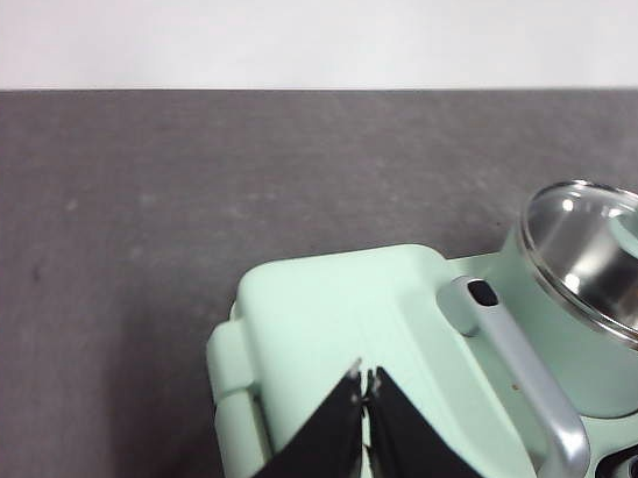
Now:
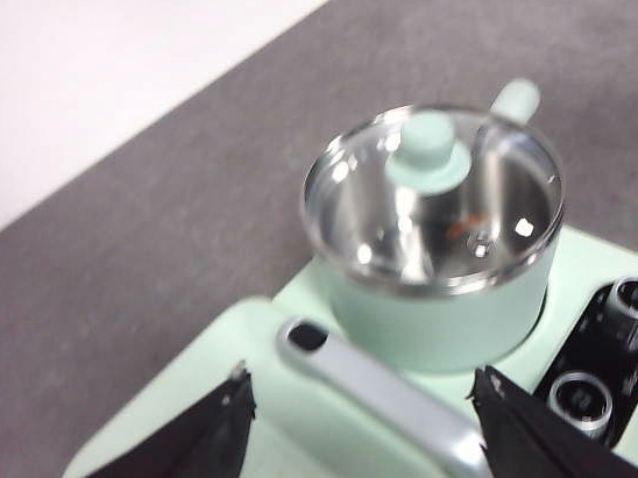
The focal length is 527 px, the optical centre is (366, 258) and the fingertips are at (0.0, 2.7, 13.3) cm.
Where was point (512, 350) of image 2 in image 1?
[604, 417]
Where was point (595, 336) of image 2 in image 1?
out of view
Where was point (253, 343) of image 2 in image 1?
[418, 276]
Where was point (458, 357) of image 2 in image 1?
[572, 389]
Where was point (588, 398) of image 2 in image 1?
out of view
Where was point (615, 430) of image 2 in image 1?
out of view
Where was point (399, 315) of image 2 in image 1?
[557, 320]
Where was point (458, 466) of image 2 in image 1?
[554, 447]
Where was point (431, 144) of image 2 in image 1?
out of view
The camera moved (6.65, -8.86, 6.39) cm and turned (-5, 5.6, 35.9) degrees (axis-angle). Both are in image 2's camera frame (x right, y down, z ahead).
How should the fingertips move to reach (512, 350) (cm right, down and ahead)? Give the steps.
Match in image 1: (604, 417)
Lens distortion: small
Without the rotation = (604, 417) rotated by (5, -5.6, -35.9) degrees = (577, 221)
Disparity in y = 221 - 350 = -129 px
Pixels from centre = 221 - 258 = -37 px
Depth = (focal length * move down - pixels from centre * move ahead) / disparity = (527 * (-8.86) - (-37) * 6.39) / (-129) = (-4669.22 - (-236.43)) / (-129) = -4432.79 / (-129) = 34.4 cm
Right of the camera = (x - centre x) * depth / focal length = (512 - 366) * 34.4 / 527 = 9.5 cm
Down from the camera = (y - centre y) * depth / focal length = (350 - 258) * 34.4 / 527 = 6.0 cm
From the fingertips = (right, down, depth) - fingertips = (9.5, 6.0, 34.4) - (0.0, 2.7, 13.3) = (9.5, 3.3, 21.1) cm
Would closing now pinch that exact spot? no
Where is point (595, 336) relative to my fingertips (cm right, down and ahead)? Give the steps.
Match in image 1: out of view, so can't triangulate
Depth by eye ≈ 33.9 cm
Right of the camera = (x - centre x) * depth / focal length = (595 - 366) * 33.9 / 527 = 14.7 cm
Down from the camera = (y - centre y) * depth / focal length = (336 - 258) * 33.9 / 527 = 5.0 cm
From the fingertips = (right, down, depth) - fingertips = (14.7, 5.0, 33.9) - (0.0, 2.7, 13.3) = (14.7, 2.3, 20.6) cm
Would closing now pinch that exact spot? no
